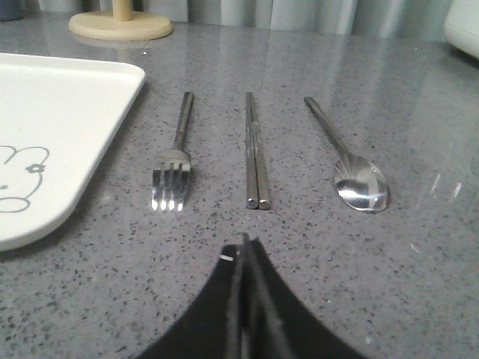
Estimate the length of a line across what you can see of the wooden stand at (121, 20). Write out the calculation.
Physical size ≈ 14.3 cm
Endpoints: (69, 20), (169, 20)
Apparent size = 169 - 69 = 100 px
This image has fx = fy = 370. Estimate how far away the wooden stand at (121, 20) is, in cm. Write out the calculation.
Depth = focal length · physical size / apparent size = 370 · 14.3 / 100 = 52.9 cm
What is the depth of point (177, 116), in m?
0.328
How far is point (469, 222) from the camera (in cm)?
23.2
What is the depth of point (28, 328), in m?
0.151
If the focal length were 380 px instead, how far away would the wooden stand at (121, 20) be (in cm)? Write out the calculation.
Depth = focal length · physical size / apparent size = 380 · 14.3 / 100 = 54.3 cm
